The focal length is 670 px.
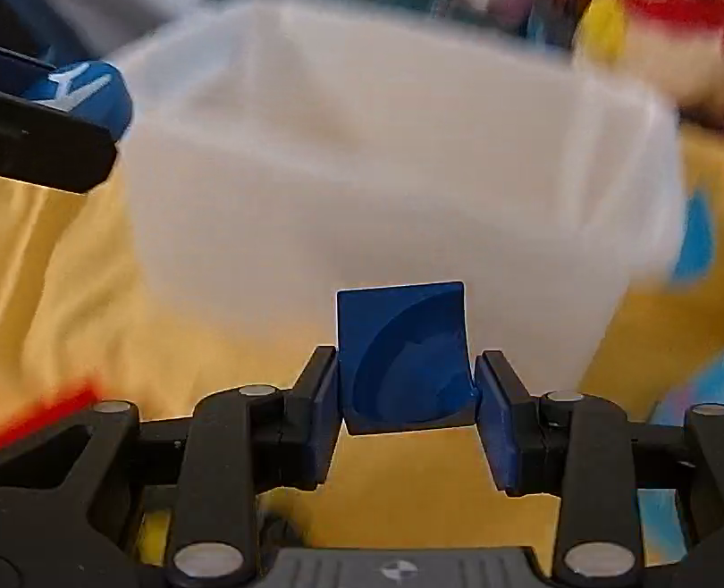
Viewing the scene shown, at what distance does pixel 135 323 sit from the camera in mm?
348

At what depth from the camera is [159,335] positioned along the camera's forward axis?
344 mm

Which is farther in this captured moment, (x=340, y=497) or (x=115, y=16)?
(x=115, y=16)

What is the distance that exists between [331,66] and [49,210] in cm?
20.2

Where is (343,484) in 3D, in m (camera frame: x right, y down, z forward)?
(-0.009, 0.086, 0.292)

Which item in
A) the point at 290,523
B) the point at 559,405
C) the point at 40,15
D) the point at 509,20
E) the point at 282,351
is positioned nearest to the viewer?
the point at 559,405

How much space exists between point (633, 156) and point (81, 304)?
0.315m

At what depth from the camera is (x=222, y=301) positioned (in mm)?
333

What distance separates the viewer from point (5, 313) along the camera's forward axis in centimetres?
33.0

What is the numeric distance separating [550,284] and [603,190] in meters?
0.146

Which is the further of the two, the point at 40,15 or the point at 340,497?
the point at 40,15

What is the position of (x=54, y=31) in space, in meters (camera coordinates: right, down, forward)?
(-0.389, -0.312, 0.719)

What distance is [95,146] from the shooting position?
0.413 feet

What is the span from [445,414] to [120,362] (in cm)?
23.8

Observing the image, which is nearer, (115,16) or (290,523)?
(290,523)

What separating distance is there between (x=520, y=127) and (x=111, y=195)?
26.7 cm

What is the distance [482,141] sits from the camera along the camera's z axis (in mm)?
385

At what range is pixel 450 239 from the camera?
0.248 metres

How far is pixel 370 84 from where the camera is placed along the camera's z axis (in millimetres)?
391

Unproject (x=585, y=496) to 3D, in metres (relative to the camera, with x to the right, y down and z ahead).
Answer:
(0.025, 0.024, 0.073)

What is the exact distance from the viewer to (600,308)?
25.1 cm

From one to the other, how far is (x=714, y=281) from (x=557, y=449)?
0.987ft

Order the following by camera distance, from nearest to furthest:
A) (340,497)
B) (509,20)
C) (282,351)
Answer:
(340,497) < (282,351) < (509,20)
